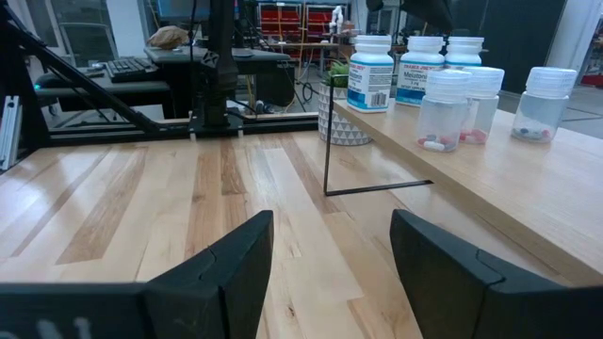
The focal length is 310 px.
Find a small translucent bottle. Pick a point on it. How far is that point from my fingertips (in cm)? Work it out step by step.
Where the fingertips would meet: pixel (334, 224), depth ~ 10.9 cm
Small translucent bottle: pixel (445, 104), depth ~ 23.6 cm
Forward = object depth - fingertip depth = 23.6 - 10.9 = 12.7 cm
Right of the fingertips ~ 9.8 cm
Down from the fingertips ~ -7.1 cm
Total distance = sqrt(forward**2 + right**2 + down**2) = sqrt(12.7**2 + 9.8**2 + (-7.1)**2) = 17.5 cm
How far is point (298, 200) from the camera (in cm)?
46.3
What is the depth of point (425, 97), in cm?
24.8
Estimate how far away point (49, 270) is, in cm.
32.1
